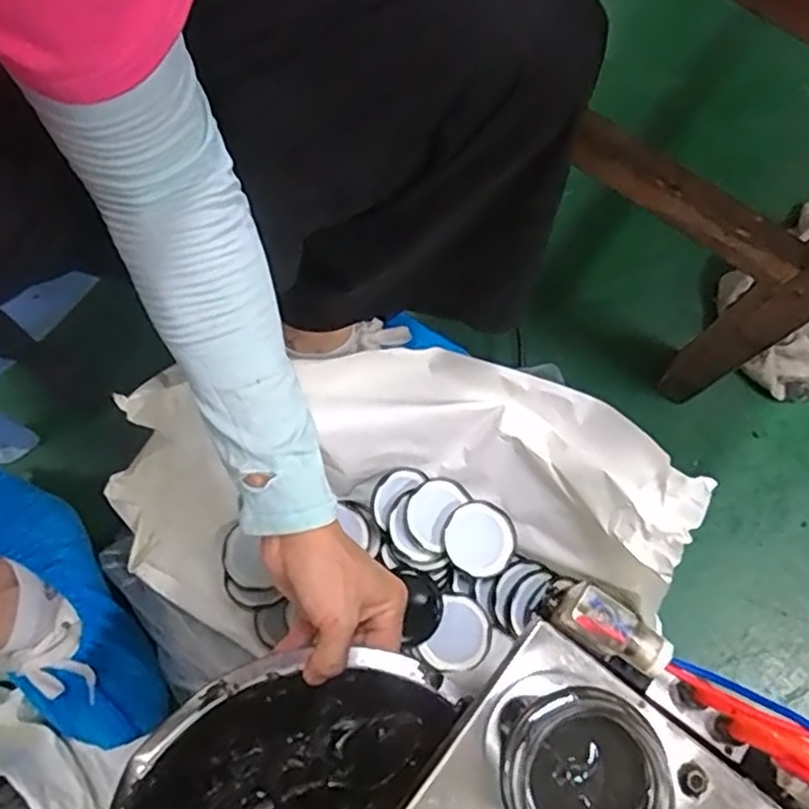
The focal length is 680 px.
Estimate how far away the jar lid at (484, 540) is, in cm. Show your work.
Endpoints: (479, 501), (479, 578)
True size ≈ 6.9 cm
Size in pixels = 578 − 501 = 77 px
Depth = focal length × true size ÷ size in pixels = 680 × 6.9 ÷ 77 = 60.9 cm
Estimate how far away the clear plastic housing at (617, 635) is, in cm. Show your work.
Endpoints: (553, 585), (667, 665)
True size ≈ 6.5 cm
Size in pixels = √((667 − 553)² + (665 − 585)²) = 139 px
Depth = focal length × true size ÷ size in pixels = 680 × 6.5 ÷ 139 = 31.8 cm
